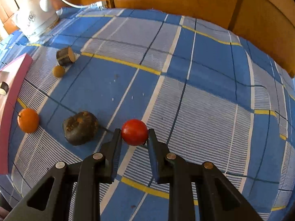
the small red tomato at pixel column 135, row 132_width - 0.025 metres
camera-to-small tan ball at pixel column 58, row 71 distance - 0.194 metres
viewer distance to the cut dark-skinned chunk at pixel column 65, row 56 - 0.192 metres
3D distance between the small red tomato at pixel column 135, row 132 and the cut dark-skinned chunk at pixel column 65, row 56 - 0.184 metres
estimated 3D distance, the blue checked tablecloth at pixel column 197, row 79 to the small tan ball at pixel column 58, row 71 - 0.238 metres
